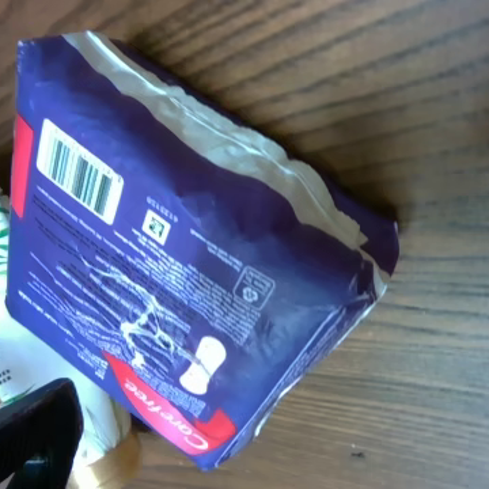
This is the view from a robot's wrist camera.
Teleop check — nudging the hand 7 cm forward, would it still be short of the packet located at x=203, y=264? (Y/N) N
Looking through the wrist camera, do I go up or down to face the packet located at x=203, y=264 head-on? Up
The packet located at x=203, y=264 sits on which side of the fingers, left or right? Left
